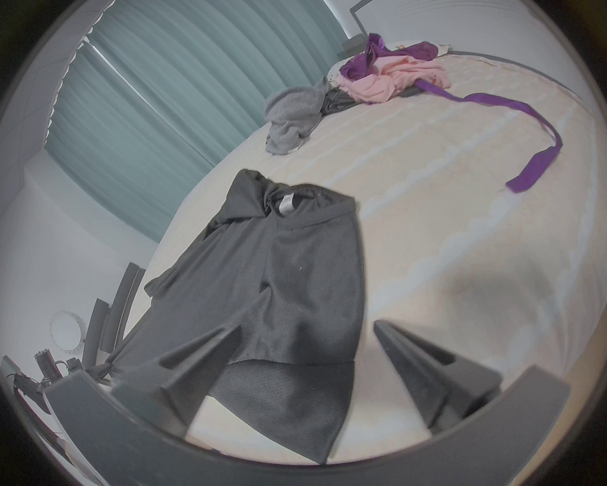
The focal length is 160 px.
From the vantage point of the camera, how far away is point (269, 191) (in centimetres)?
22.8

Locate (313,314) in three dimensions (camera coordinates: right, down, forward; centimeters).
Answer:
(0.7, 5.2, 11.5)

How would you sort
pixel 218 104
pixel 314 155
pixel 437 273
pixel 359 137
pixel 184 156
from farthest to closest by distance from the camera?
1. pixel 184 156
2. pixel 218 104
3. pixel 314 155
4. pixel 359 137
5. pixel 437 273

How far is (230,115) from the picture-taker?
112.8cm

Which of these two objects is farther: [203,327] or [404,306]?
[203,327]

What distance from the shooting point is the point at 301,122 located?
1.096 ft

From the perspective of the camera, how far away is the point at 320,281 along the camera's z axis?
0.421 feet

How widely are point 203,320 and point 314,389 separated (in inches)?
6.76

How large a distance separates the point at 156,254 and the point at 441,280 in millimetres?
1104

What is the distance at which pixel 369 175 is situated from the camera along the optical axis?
16.8 cm

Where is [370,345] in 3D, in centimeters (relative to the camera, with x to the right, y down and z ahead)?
(4.2, 6.3, 8.8)

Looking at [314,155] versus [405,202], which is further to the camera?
[314,155]

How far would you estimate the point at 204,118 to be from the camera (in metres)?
1.083

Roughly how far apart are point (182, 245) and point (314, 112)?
1.757 ft

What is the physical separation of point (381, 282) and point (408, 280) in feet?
0.062

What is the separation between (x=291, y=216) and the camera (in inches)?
7.65

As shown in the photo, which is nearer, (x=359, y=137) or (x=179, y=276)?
(x=359, y=137)

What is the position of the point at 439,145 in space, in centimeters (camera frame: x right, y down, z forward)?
(15.2, -10.9, 13.2)

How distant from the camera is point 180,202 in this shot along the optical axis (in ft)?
5.360

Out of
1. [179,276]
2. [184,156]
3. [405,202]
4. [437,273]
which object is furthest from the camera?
[184,156]

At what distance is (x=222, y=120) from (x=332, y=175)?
1551 millimetres

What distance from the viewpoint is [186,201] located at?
1.035m

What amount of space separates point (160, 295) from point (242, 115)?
4.925 feet
